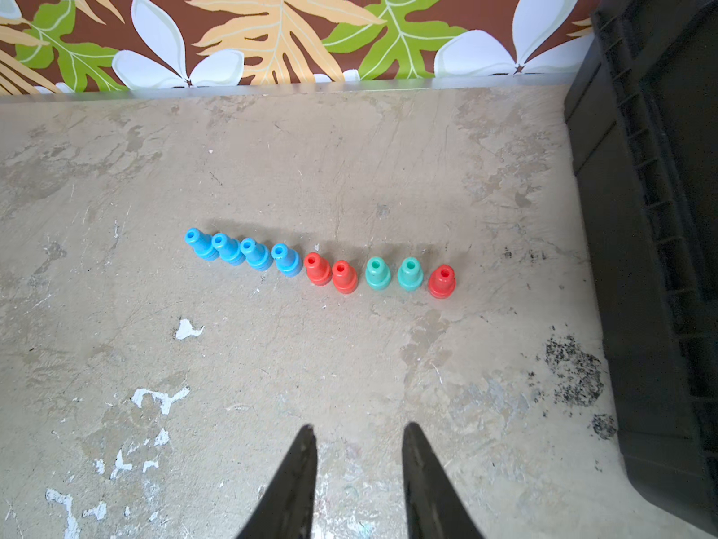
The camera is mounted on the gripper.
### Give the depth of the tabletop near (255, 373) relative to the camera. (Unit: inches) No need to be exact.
12 in

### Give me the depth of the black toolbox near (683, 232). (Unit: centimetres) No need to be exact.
19 cm

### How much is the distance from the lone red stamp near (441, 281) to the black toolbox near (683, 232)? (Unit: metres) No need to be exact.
0.16 m

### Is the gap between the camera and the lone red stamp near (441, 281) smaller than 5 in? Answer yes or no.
No

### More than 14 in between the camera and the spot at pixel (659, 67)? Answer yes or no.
No

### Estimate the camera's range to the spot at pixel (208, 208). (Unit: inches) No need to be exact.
15 in

